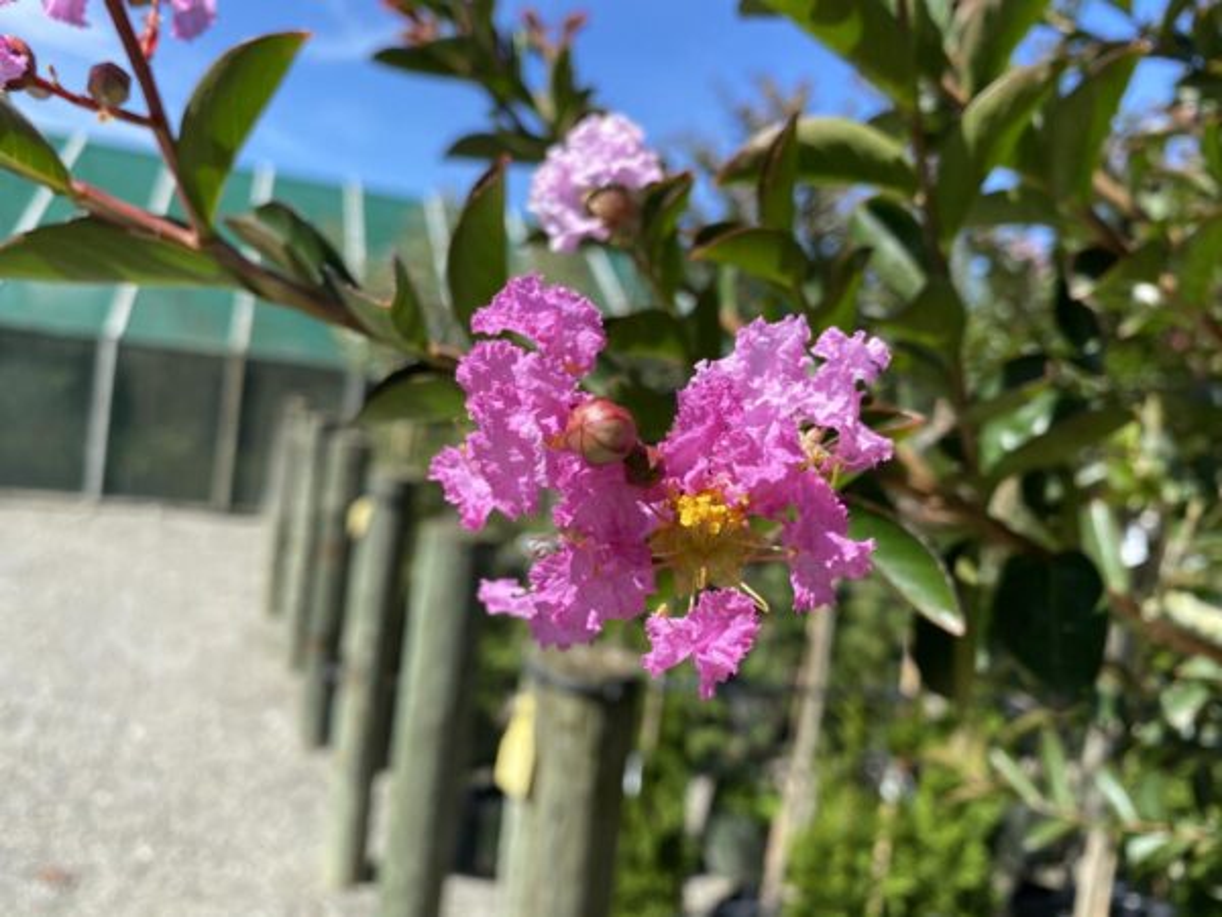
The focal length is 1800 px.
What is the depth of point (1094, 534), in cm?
56.0
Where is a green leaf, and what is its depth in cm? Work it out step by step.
Pixel: (831, 155)
Edges: (738, 151), (907, 159)
Size in pixels = sqrt((907 - 738)^2 + (159 - 151)^2) = 169 px
Physical size: about 4.3 cm
Distance = focal length * physical size / size in pixels = 1800 * 4.3 / 169 = 45.8 cm
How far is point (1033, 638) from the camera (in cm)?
45.7
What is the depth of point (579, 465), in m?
0.32
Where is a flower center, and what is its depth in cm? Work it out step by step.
Pixel: (705, 541)
Edges: (697, 589), (711, 492)
Size in pixels = sqrt((711 - 697)^2 + (589 - 492)^2) = 98 px
Physical size: about 1.8 cm
Distance = focal length * physical size / size in pixels = 1800 * 1.8 / 98 = 33.1 cm
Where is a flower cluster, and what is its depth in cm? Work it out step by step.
Pixel: (667, 486)
Edges: (447, 449), (838, 498)
Size in pixels = sqrt((838 - 447)^2 + (498 - 449)^2) = 394 px
Physical size: about 7.0 cm
Distance = focal length * physical size / size in pixels = 1800 * 7.0 / 394 = 32.0 cm
